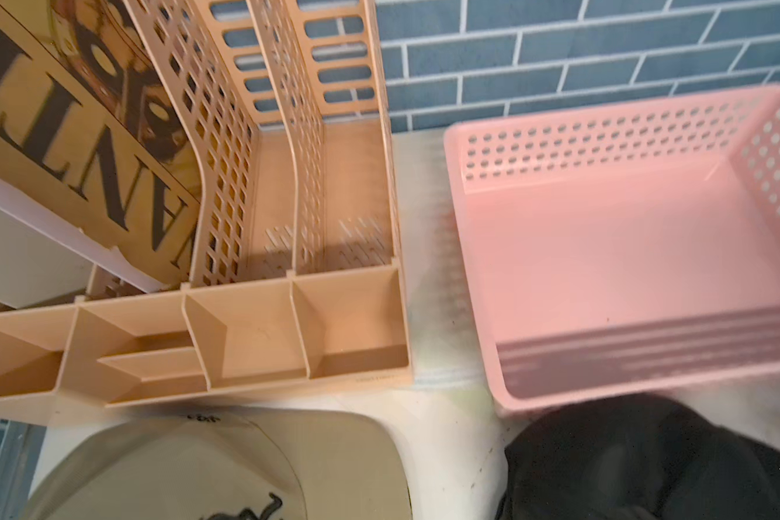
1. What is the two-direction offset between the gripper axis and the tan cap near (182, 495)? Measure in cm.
Left: 14.4 centimetres, down: 11.5 centimetres.
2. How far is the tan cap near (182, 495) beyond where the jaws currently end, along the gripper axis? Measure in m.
Around 0.095 metres.
